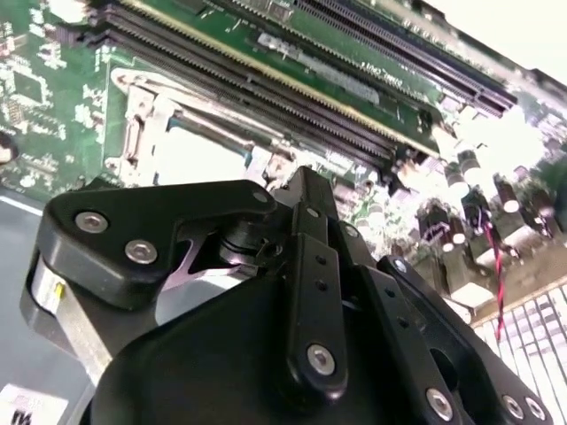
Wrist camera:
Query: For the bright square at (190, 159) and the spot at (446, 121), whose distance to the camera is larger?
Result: I'd go with the bright square at (190, 159).
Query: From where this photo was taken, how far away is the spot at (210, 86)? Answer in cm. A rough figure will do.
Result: Close to 15 centimeters.
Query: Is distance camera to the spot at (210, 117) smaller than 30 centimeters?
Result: yep
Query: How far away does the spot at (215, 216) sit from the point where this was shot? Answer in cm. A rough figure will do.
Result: About 9 centimeters from the camera.
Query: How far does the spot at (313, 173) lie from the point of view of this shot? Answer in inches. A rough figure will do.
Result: It's roughly 6 inches from the lens.
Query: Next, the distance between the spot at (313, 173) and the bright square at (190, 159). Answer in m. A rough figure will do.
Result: Close to 0.07 meters.
